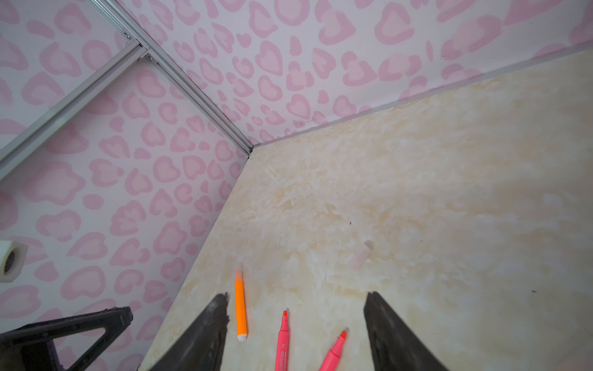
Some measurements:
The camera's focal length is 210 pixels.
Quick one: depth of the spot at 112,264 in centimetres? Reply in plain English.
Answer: About 50.5 cm.
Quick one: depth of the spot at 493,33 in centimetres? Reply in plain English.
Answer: About 32.2 cm from the camera.
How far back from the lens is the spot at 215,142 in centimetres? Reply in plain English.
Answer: Around 71.4 cm.
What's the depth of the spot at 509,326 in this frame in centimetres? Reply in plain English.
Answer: Depth: 18.7 cm.
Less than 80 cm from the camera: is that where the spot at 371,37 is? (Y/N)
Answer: Y.
